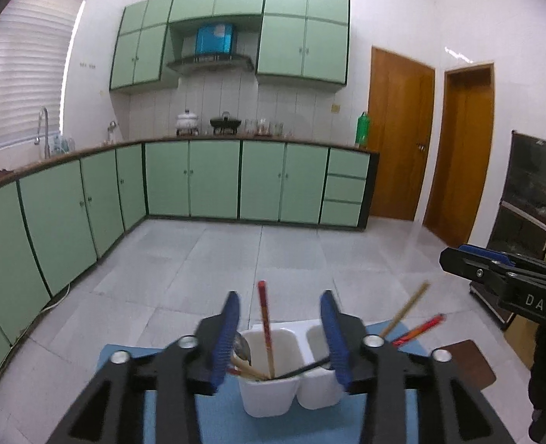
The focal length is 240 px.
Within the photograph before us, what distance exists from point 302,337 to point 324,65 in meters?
2.117

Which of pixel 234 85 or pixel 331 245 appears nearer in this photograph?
pixel 331 245

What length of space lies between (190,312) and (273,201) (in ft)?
4.108

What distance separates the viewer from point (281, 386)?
0.194 metres

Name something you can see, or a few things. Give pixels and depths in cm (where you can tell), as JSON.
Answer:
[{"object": "wooden stick", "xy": [403, 315]}, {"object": "white two-compartment utensil holder", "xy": [268, 396], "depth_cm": 20.3}, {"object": "red-tipped chopstick", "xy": [265, 324]}, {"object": "red stick", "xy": [419, 330], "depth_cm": 16.6}]

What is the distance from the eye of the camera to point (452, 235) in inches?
80.43

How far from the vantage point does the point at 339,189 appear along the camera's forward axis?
2.015 meters

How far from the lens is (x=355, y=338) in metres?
0.083

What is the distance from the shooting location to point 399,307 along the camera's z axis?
1.182 m

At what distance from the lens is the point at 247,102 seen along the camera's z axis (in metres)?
2.222

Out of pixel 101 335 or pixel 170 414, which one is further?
pixel 101 335

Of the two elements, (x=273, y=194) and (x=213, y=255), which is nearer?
(x=213, y=255)

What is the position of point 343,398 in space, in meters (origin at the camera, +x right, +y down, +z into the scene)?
(0.102, 0.258, 0.267)

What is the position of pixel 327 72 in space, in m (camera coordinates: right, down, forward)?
(0.453, -1.303, 1.716)

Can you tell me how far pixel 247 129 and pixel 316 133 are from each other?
0.769m

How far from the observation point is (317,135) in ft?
7.685

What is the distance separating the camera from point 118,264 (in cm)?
136.6

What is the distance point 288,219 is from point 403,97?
1930mm
